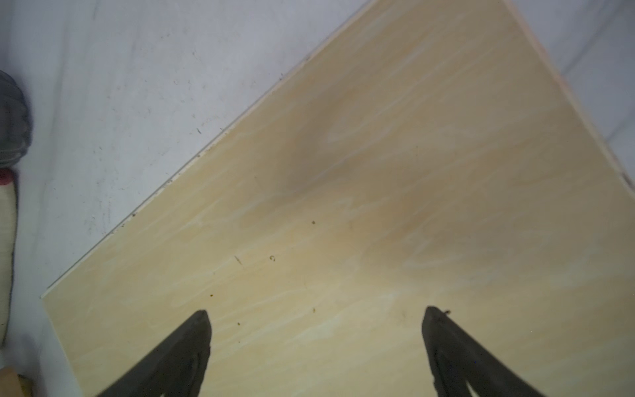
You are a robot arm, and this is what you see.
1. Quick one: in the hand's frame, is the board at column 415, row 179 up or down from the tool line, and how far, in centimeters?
up 4
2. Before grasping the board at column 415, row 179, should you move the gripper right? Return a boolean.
true
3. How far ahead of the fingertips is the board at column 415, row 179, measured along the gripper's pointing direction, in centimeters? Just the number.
6
